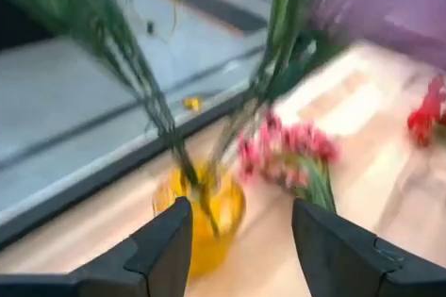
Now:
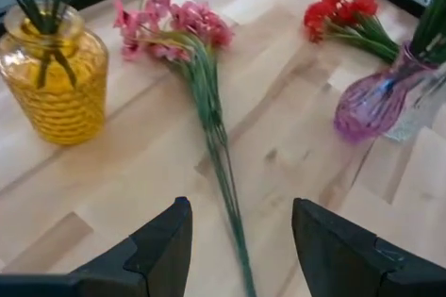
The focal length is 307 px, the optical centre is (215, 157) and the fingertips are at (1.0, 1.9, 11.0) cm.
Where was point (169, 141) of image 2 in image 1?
[293, 269]
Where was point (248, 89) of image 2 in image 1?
[364, 206]
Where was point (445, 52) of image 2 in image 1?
out of view
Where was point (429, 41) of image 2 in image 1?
out of view
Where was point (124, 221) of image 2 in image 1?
out of view
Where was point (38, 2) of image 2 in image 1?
[193, 161]
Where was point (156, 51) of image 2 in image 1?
[270, 171]
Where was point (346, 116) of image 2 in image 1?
out of view
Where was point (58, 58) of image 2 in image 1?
[205, 210]
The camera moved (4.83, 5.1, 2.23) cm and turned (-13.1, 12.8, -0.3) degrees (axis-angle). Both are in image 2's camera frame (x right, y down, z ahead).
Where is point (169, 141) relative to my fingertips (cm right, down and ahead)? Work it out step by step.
In image 1: (293, 269)
Lens distortion: small
Corrected for the turn = (293, 269) rotated by (13.1, -12.8, 0.3) degrees = (220, 192)
Parallax in x = 220 - 169 = 51 px
Pixels from centre = 220 - 215 = 5 px
Depth = (focal length * move right - pixels from centre * move ahead) / parallax = (307 * 4.83 - 5 * 2.23) / 51 = (1482.81 - 11.15) / 51 = 1471.66 / 51 = 28.9 cm
Right of the camera = (x - centre x) * depth / focal length = (169 - 215) * 28.9 / 307 = -4.3 cm
Down from the camera = (y - centre y) * depth / focal length = (141 - 157) * 28.9 / 307 = -1.5 cm
Offset = (right, down, depth) - fingertips = (-4.3, -1.5, 28.9) - (1.0, 1.9, 11.0) = (-5.3, -3.4, 17.9) cm
Would closing now pinch that exact spot? no
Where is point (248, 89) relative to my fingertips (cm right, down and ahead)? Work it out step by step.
In image 1: (364, 206)
Lens distortion: small
Corrected for the turn = (364, 206) rotated by (13.1, -12.8, 0.3) degrees = (285, 135)
Parallax in y = 135 - 89 = 46 px
Pixels from centre = 135 - 157 = -22 px
Depth = (focal length * move down - pixels from centre * move ahead) / parallax = (307 * 5.1 - (-22) * 2.23) / 46 = (1565.7 - (-49.06)) / 46 = 1614.76 / 46 = 35.1 cm
Right of the camera = (x - centre x) * depth / focal length = (248 - 215) * 35.1 / 307 = 3.8 cm
Down from the camera = (y - centre y) * depth / focal length = (89 - 157) * 35.1 / 307 = -7.8 cm
Offset = (right, down, depth) - fingertips = (3.8, -7.8, 35.1) - (1.0, 1.9, 11.0) = (2.8, -9.7, 24.1) cm
Would closing now pinch that exact spot? no
